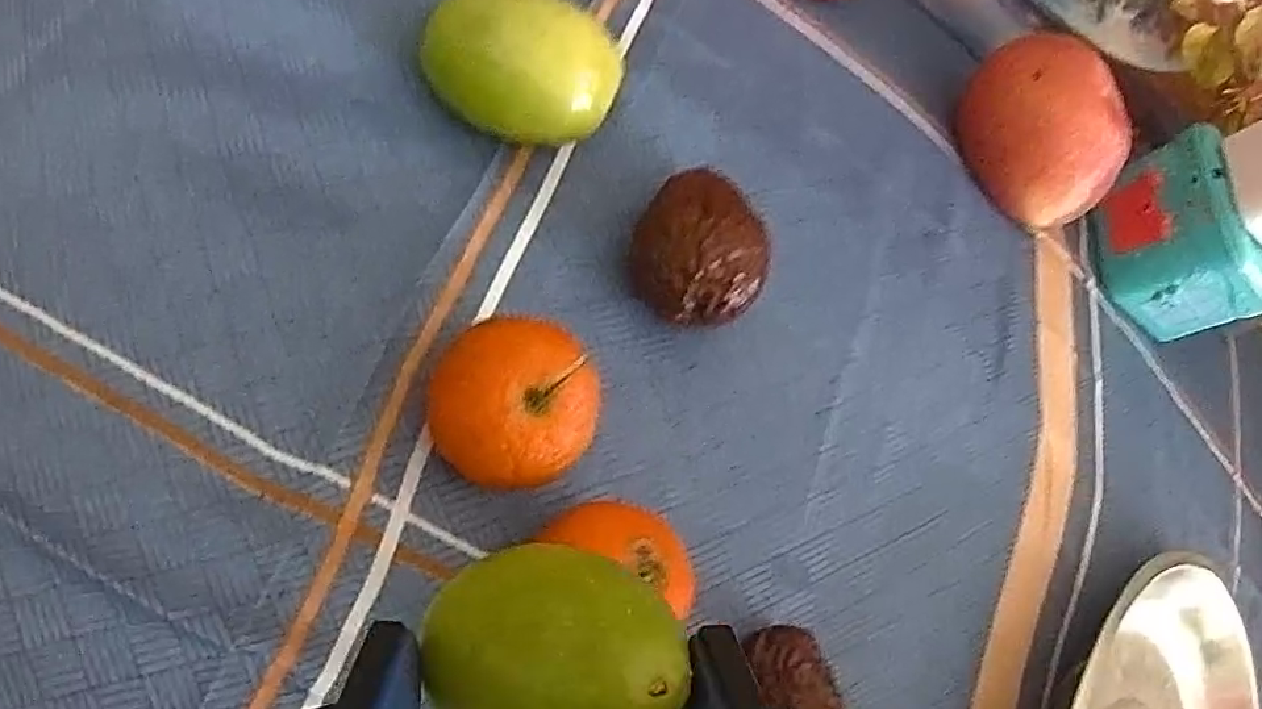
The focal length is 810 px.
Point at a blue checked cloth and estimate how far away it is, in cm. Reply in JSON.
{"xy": [3, 295], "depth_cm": 14.2}
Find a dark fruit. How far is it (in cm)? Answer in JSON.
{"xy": [700, 249], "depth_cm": 18.4}
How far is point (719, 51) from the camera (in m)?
0.231
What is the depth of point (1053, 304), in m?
0.275
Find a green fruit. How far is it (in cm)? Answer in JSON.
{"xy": [555, 657], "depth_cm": 10.3}
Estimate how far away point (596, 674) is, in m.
0.101
